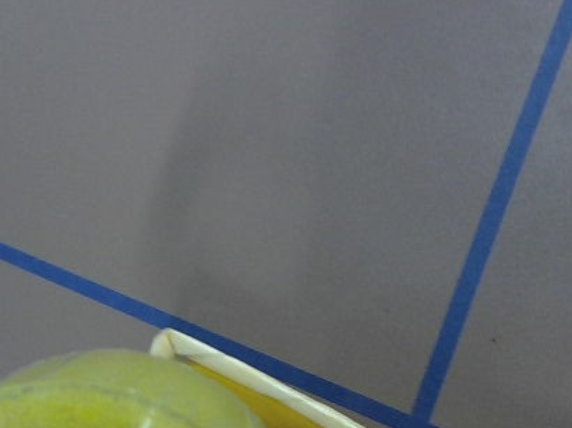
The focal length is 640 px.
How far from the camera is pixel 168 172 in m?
0.37

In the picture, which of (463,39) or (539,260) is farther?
(463,39)

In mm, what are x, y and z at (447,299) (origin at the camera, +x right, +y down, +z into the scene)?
(82, 44, 337)

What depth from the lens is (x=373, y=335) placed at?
339mm

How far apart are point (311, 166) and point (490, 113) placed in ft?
0.32

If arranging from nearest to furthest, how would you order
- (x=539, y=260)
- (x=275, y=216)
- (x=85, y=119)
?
(x=539, y=260) → (x=275, y=216) → (x=85, y=119)

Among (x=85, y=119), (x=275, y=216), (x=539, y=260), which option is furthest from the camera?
(x=85, y=119)

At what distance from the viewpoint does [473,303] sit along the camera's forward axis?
13.18 inches

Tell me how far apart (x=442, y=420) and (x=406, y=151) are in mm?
140

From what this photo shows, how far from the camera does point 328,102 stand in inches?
14.40

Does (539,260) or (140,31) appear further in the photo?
(140,31)

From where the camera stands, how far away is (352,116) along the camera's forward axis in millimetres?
362

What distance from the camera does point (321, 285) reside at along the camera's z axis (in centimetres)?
34.8

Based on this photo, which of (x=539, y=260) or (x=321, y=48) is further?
(x=321, y=48)

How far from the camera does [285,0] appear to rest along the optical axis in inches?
14.97

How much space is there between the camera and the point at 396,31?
1.203 feet

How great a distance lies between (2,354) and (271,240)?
17.7cm

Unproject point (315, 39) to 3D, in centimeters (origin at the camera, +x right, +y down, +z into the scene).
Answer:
(1.6, -9.8, 37.3)

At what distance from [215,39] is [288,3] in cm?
4.6

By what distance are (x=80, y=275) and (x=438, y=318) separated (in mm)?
203

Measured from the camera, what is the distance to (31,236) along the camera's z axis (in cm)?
37.9

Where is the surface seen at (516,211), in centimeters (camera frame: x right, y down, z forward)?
(11.6, -0.1, 34.0)

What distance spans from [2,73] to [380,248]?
26.1 cm
